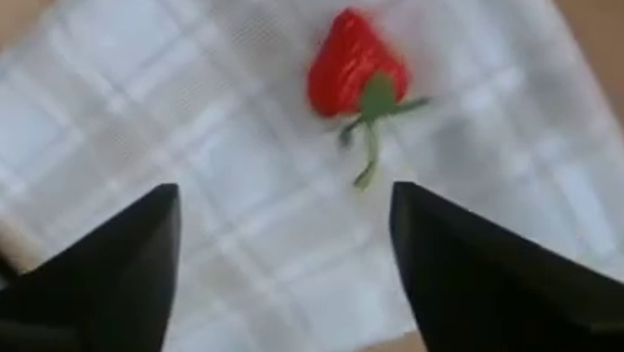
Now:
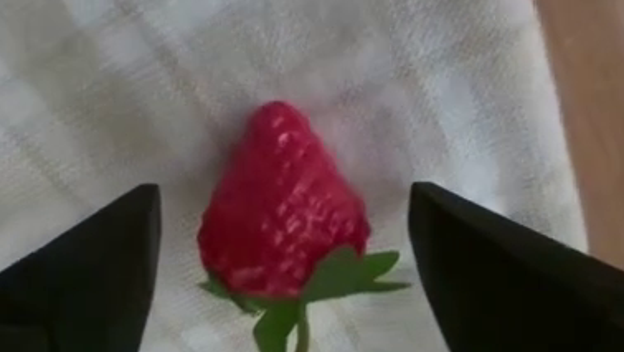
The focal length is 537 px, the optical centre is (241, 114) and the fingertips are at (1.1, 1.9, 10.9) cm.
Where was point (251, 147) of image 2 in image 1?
[334, 37]
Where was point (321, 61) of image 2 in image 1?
out of view
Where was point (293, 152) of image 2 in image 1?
[353, 33]
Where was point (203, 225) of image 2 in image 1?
[307, 88]
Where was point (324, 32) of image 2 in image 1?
out of view
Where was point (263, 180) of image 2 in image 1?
[338, 54]
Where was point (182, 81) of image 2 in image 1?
[293, 4]
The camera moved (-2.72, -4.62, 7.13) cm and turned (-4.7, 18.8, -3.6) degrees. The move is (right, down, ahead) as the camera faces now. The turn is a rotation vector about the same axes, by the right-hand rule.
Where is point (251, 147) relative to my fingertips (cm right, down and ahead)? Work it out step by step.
Match in image 1: (334, 37)
Lens distortion: small
With the camera's turn undone = (334, 37) rotated by (4.7, -18.8, 3.6) degrees = (162, -8)
Shift in y = -8 - 147 = -155 px
Pixels from centre = -8 - 114 = -122 px
Depth = (focal length × move down - pixels from centre × move ahead) / shift = (537 × (-4.62) - (-122) × 7.13) / (-155) = (-2480.94 - (-869.86)) / (-155) = -1611.08 / (-155) = 10.4 cm
Right of the camera = (x - centre x) × depth / focal length = (251 - 241) × 10.4 / 537 = 0.2 cm
Down from the camera = (y - centre y) × depth / focal length = (147 - 114) × 10.4 / 537 = 0.6 cm
Offset = (right, down, depth) - fingertips = (0.2, 0.6, 10.4) - (1.1, 1.9, 10.9) = (-0.9, -1.3, -0.5) cm
Between the fingers? maybe
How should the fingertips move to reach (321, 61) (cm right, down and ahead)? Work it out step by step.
Match in image 1: out of view, so can't triangulate
Estimated depth ≈ 10.2 cm
Right of the camera = (x - centre x) × depth / focal length = (321 - 241) × 10.2 / 537 = 1.5 cm
Down from the camera = (y - centre y) × depth / focal length = (61 - 114) × 10.2 / 537 = -1.0 cm
Offset = (right, down, depth) - fingertips = (1.5, -1.0, 10.2) - (1.1, 1.9, 10.9) = (0.4, -2.9, -0.7) cm
Between the fingers? no
